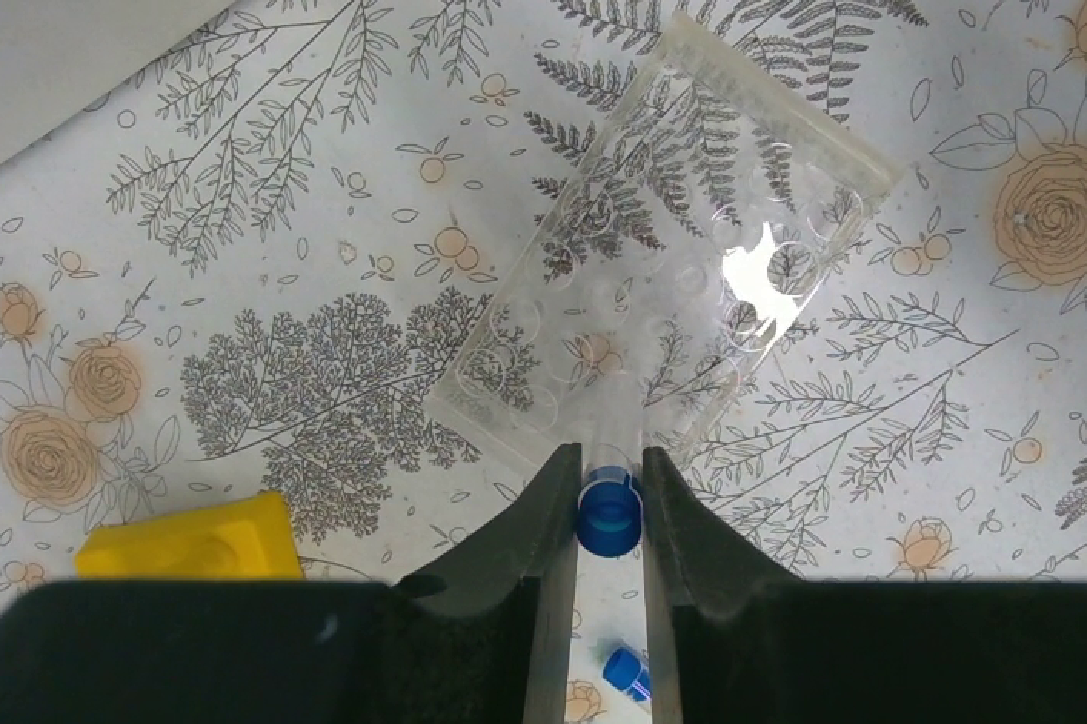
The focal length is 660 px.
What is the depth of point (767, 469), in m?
0.23
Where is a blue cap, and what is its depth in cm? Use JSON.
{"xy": [608, 523], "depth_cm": 12.3}
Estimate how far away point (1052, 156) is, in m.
0.20
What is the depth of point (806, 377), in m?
0.22
